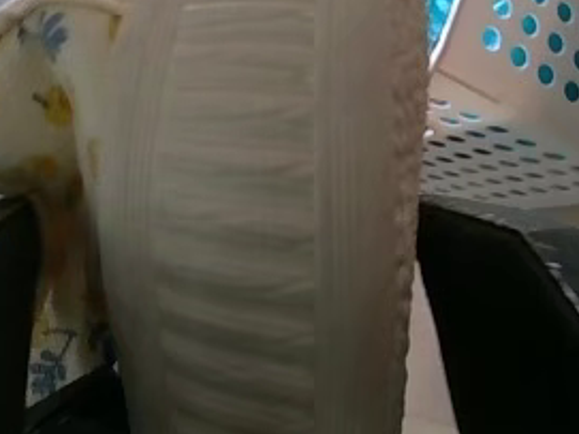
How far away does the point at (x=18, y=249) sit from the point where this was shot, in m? 0.098 metres
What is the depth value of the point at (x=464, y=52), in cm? 35.7 centimetres
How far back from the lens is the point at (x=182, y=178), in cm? 8.6 centimetres
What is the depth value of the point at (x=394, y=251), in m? 0.086 metres
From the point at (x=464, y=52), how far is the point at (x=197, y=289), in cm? 29.1 centimetres
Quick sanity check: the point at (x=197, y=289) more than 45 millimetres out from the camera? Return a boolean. True
